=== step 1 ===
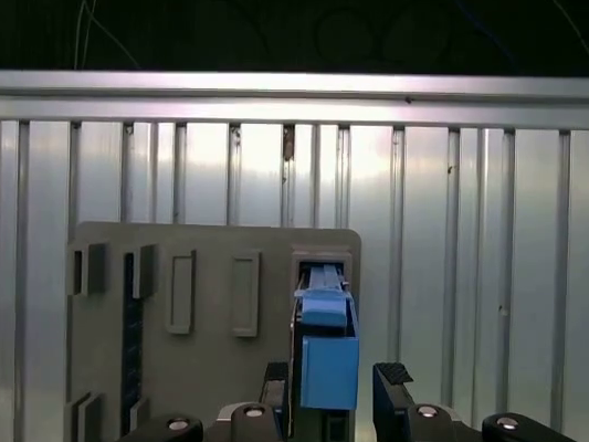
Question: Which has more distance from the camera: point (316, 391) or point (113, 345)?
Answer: Point (113, 345)

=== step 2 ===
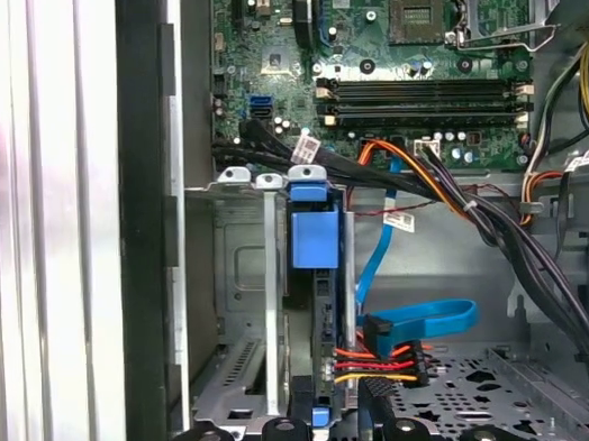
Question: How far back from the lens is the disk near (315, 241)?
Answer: 0.208 m

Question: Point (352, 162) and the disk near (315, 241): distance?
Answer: 0.088 m

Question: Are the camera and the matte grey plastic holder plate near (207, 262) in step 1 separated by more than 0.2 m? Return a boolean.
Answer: True

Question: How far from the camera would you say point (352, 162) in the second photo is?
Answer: 0.279 m

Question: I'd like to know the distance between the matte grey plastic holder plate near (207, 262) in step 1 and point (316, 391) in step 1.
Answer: 0.172 m

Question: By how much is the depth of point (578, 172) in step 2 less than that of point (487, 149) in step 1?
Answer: 0.041 m

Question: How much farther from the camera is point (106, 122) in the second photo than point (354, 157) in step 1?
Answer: 0.061 m

